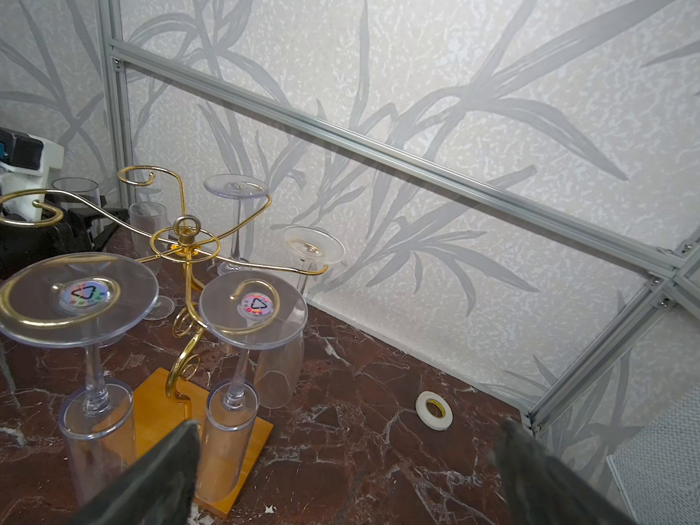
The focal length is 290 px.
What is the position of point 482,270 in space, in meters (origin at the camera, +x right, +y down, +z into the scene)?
(0.280, 0.016, 0.630)

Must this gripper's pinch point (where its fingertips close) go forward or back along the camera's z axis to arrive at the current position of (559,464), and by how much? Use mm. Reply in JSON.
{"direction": "back", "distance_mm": 22}

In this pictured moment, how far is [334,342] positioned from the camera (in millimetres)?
672

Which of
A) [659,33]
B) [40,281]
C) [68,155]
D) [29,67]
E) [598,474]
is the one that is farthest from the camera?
[68,155]

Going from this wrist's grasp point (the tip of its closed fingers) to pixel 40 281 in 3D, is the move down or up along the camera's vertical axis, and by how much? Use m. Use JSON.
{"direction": "up", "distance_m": 0.041}

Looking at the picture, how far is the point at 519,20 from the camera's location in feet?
1.52

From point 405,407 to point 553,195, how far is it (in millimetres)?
462

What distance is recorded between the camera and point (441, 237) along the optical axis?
0.63 m

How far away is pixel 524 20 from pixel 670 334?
0.53 metres

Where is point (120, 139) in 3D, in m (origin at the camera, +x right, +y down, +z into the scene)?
(-0.599, -0.300, 0.758)

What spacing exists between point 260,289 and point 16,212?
0.35 metres

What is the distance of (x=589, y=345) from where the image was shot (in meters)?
0.62

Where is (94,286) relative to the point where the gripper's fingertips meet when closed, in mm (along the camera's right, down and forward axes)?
(-150, -38, 80)

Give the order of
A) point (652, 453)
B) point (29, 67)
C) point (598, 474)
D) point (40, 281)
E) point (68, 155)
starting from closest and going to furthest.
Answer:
point (40, 281) < point (652, 453) < point (598, 474) < point (29, 67) < point (68, 155)

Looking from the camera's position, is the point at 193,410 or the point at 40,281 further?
the point at 193,410

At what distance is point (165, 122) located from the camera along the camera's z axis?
72.9cm

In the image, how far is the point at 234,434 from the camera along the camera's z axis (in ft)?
0.80

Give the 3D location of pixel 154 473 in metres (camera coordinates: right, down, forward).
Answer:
(-0.048, 0.048, 0.070)

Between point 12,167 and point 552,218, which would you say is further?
point 552,218

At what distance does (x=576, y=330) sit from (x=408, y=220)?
0.40 metres

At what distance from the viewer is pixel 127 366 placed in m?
0.49

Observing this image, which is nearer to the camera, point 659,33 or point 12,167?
point 12,167

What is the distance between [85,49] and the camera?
0.64 m

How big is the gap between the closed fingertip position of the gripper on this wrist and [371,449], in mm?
474

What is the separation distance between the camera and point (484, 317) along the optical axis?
667mm

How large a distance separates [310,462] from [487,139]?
59.0 cm

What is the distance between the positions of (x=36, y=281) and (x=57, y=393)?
40.8cm
